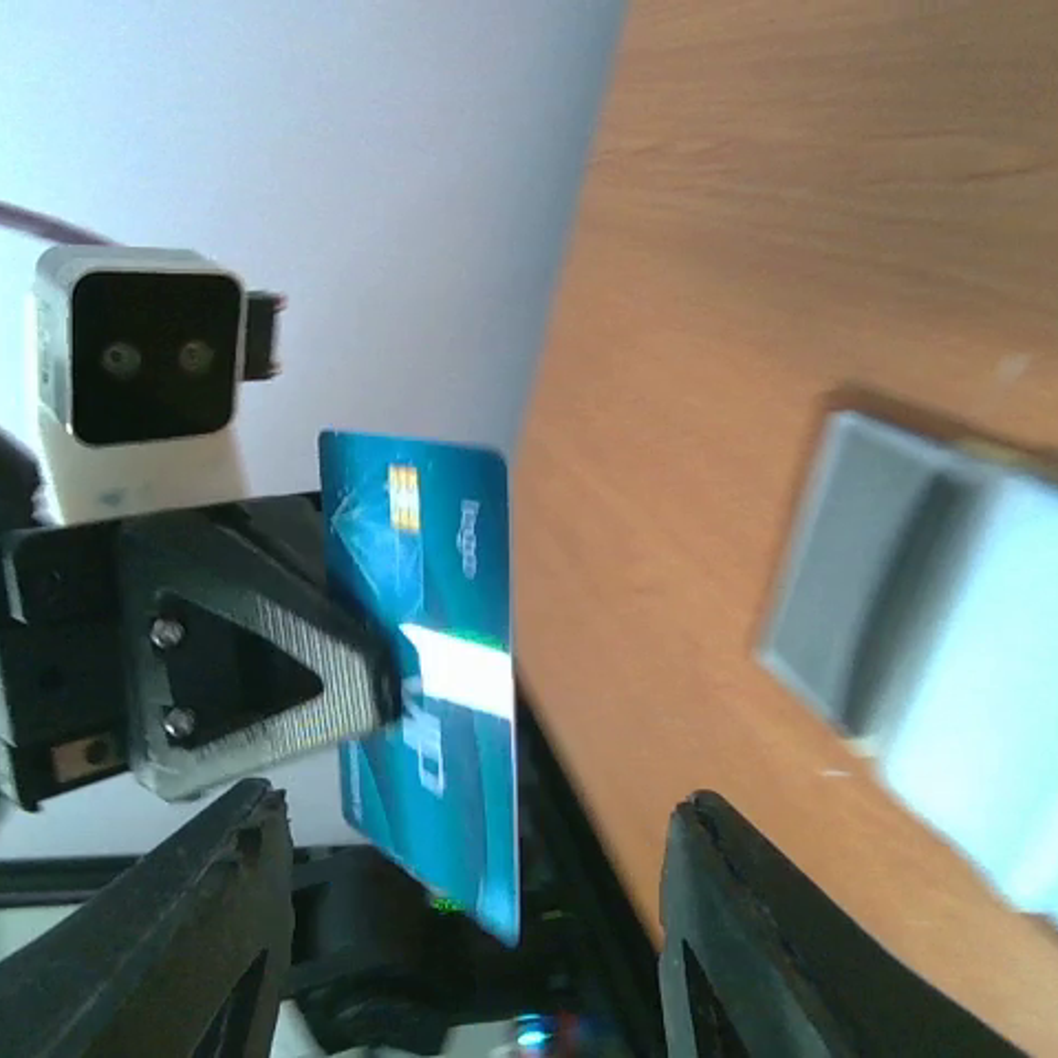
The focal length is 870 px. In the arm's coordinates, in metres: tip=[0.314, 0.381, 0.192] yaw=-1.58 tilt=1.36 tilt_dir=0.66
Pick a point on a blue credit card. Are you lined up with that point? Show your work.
Blue credit card: pixel (413, 508)
Going straight down, the gripper lands: right of the image
Error right in the image ≈ -0.035 m
Error up in the image ≈ 0.052 m
Image right, in the arm's axes = (cos(yaw), sin(yaw)) = (cos(-1.58), sin(-1.58)) = (-0.009, -1.000)
Image up, in the arm's axes = (-sin(yaw), cos(yaw)) = (1.000, -0.009)
Move = error right × image right + error up × image up = -0.035 × (-0.009, -1.000) + 0.052 × (1.000, -0.009) = (0.052, 0.035) m
Goal = tip + move = (0.314, 0.381) + (0.052, 0.035) = (0.366, 0.416) m
Distance to move = √(0.052² + 0.035²) = 0.063 m
Lined up (within 0.02 m)? 0.063 ≥ 0.02, so no
